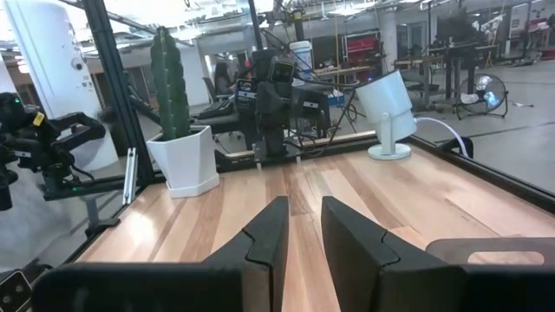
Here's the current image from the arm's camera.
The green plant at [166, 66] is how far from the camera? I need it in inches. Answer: around 23.0 inches
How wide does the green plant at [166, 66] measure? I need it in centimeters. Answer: around 6.0 centimeters
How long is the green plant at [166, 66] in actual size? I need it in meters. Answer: around 0.231 meters
